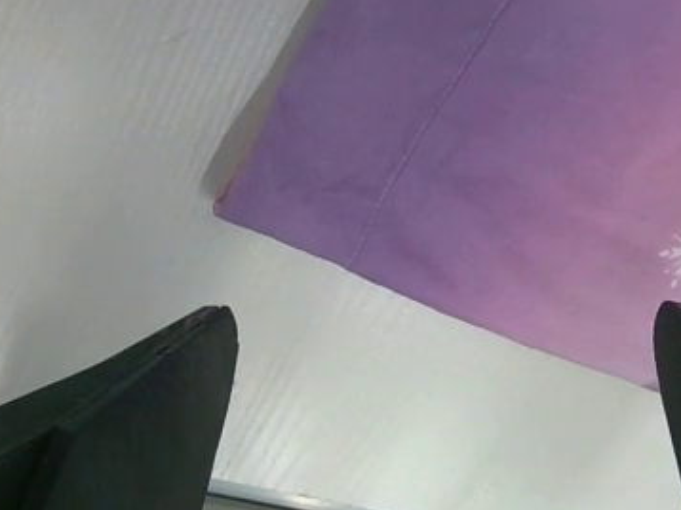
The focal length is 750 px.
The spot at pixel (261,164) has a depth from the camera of 23.7 centimeters.
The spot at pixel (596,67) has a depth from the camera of 23.8 centimeters.
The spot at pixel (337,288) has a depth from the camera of 27.0 centimeters.
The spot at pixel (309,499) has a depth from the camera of 32.8 centimeters.
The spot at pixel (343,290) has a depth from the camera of 27.1 centimeters.
